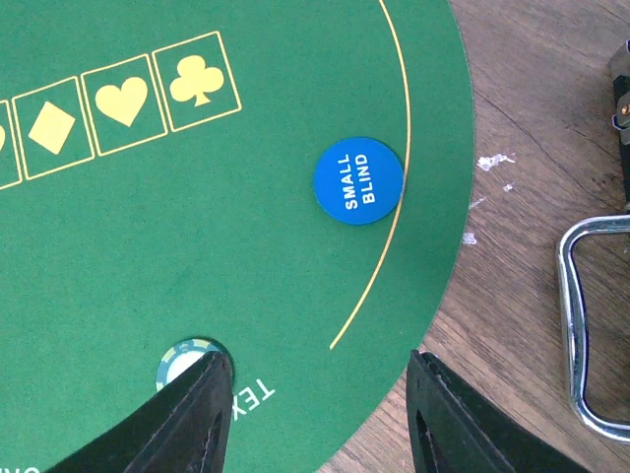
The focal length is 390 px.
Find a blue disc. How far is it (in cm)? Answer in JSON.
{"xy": [358, 180], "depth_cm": 20.9}
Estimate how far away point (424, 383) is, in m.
0.080
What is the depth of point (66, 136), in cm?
22.8
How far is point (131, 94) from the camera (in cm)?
23.0
